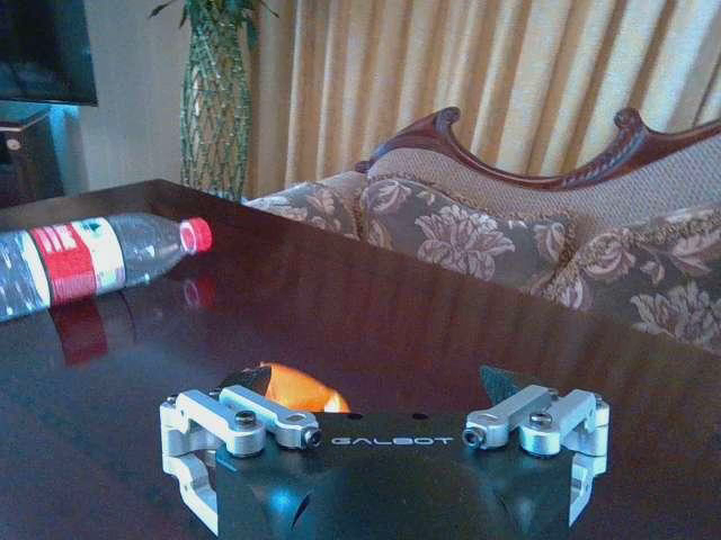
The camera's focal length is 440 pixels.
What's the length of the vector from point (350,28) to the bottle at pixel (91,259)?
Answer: 2223 millimeters
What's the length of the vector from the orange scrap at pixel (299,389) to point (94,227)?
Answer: 229 millimeters
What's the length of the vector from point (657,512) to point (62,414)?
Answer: 346 millimeters
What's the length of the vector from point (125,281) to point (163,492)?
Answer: 212 millimeters
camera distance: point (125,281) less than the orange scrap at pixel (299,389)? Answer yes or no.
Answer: no
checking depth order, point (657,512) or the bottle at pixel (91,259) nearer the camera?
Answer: point (657,512)
